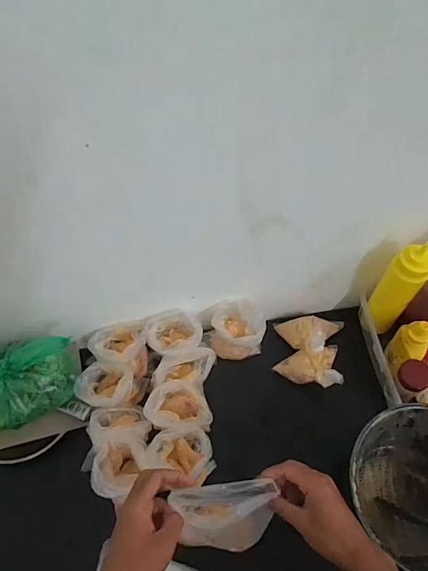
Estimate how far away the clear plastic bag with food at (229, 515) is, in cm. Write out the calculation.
Edge pixels: (170, 505), (278, 491)
Actual span ≈ 12.8 cm
Apparent span = √((278 - 170)² + (505 - 491)²) = 109 px
Focal length ≈ 410 px
Depth = focal length × actual span / apparent span = 410 × 12.8 / 109 = 48.1 cm
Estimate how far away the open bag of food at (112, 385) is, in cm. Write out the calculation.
Edge pixels: (76, 381), (143, 395)
Actual span ≈ 12.7 cm
Apparent span = √((143 - 76)² + (395 - 381)²) = 68 px
Depth = focal length × actual span / apparent span = 410 × 12.7 / 68 = 76.6 cm
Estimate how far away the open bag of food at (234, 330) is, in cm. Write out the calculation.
Edge pixels: (201, 321), (265, 321)
Actual span ≈ 12.5 cm
Apparent span = 265 - 201 = 64 px
Depth = focal length × actual span / apparent span = 410 × 12.5 / 64 = 80.1 cm
